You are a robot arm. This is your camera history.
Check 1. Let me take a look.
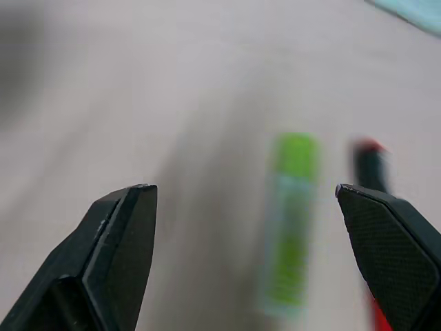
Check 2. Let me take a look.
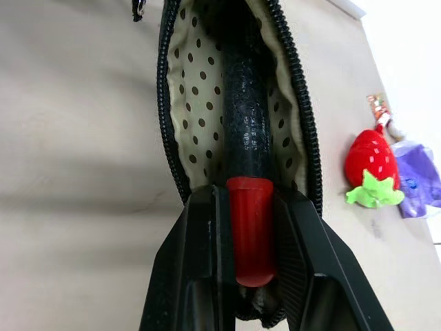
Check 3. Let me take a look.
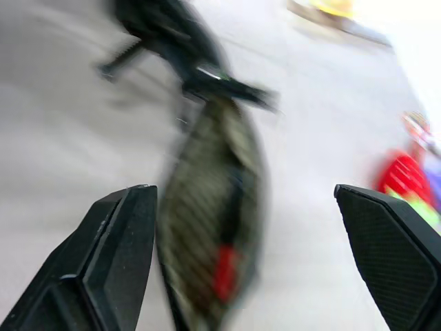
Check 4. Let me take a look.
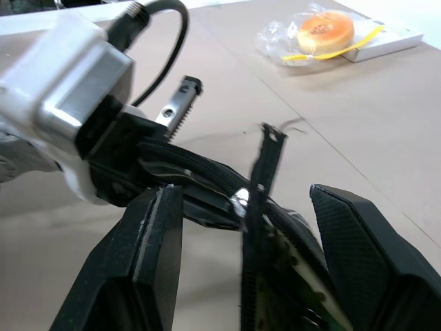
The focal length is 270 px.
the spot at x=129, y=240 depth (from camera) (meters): 0.06
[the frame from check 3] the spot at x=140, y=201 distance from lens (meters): 0.08
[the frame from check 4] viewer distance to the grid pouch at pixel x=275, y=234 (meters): 0.09
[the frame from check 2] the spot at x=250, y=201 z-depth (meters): 0.09
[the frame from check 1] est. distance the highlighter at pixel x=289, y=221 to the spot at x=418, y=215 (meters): 0.10
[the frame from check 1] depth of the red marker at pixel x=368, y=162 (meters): 0.19
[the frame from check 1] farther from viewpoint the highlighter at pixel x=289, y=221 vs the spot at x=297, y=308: highlighter at pixel x=289, y=221
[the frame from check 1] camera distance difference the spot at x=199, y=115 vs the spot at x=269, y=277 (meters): 0.06
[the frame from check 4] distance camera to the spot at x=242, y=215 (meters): 0.09
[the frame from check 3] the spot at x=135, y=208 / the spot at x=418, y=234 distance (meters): 0.07
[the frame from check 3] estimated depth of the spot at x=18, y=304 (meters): 0.05
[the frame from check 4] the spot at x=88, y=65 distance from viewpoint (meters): 0.09
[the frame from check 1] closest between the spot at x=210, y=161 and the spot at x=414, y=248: spot at x=414, y=248
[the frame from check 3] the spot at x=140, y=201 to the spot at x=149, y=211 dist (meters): 0.01
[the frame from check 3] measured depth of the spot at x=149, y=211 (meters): 0.09
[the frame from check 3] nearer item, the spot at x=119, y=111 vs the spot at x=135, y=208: spot at x=135, y=208
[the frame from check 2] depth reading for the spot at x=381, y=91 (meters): 0.56
